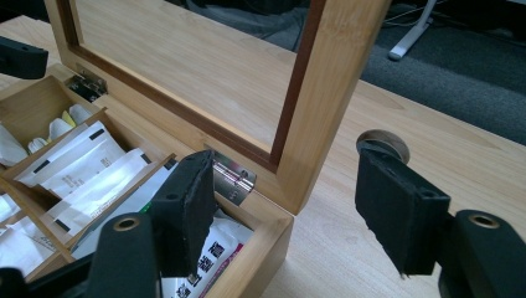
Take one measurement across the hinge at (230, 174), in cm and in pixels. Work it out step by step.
Physical size: about 1.9 cm
Edge pixels: (220, 193), (237, 164)
Size in pixels = sqrt((237 - 220)^2 + (193 - 164)^2) = 34 px
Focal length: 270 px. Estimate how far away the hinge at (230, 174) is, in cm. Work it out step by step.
Depth = focal length * physical size / size in pixels = 270 * 1.9 / 34 = 15.1 cm
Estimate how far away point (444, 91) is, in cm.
127.0
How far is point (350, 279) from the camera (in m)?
0.187
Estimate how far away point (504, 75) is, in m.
1.335
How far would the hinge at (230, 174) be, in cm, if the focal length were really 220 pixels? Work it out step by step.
Depth = focal length * physical size / size in pixels = 220 * 1.9 / 34 = 12.3 cm
